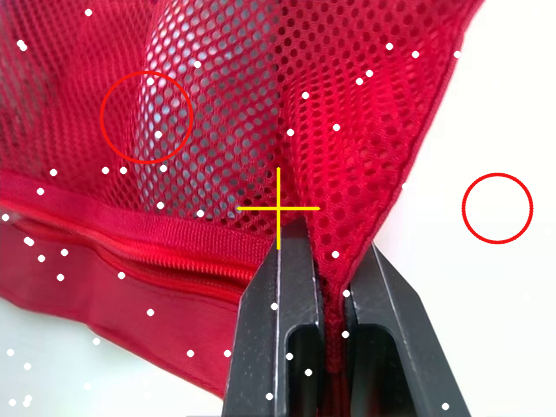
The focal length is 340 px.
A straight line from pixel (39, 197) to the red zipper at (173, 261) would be 7.2 cm long.
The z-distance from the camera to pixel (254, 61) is 10.5 cm.
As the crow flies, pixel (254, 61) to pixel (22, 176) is 10.9 cm.
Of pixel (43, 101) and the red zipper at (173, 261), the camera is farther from pixel (43, 101).
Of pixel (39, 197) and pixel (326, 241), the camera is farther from pixel (39, 197).
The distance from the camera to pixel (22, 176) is 13.8 cm.
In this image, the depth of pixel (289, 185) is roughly 10.1 cm.
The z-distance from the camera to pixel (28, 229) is 13.7 cm.
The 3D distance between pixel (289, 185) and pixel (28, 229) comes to 11.3 cm.
